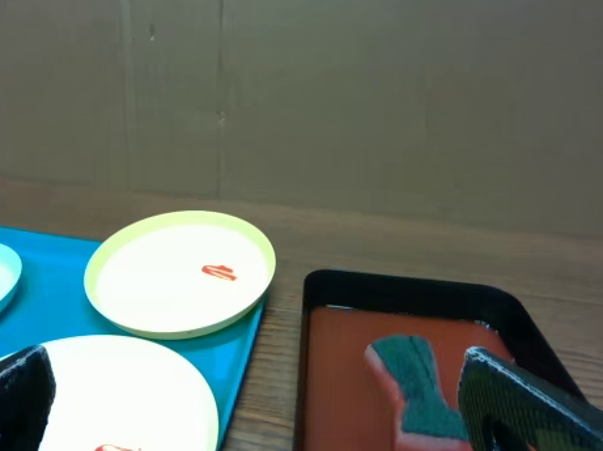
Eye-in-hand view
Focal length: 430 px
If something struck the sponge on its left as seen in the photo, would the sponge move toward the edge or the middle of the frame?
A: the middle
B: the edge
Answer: B
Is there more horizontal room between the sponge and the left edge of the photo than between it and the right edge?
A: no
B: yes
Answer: B
